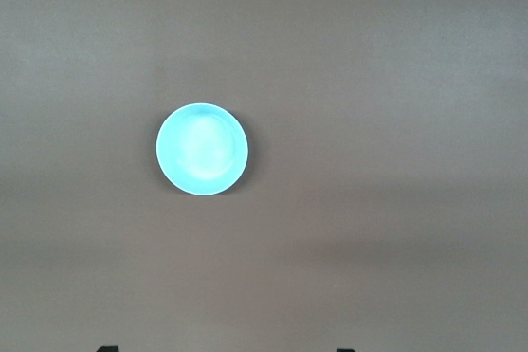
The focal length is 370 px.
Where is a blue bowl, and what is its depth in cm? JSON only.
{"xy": [201, 141], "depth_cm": 51.7}
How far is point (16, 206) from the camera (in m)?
0.539
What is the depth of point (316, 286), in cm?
59.6
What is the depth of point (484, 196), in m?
0.560
